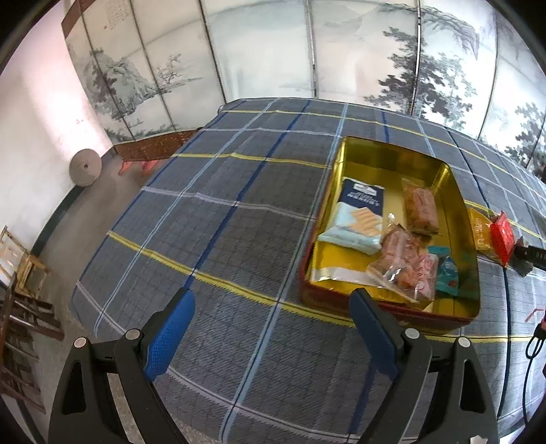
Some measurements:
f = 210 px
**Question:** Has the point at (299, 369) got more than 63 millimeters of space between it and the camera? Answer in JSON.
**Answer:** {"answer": true}

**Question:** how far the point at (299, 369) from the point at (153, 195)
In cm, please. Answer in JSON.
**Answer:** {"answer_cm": 34}

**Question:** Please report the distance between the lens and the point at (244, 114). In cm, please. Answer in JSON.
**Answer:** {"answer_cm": 49}

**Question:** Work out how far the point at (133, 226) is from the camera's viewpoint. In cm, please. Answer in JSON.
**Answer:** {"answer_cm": 29}

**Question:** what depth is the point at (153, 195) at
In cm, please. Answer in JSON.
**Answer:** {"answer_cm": 33}

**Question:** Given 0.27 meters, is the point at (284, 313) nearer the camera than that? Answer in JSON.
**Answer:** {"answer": true}

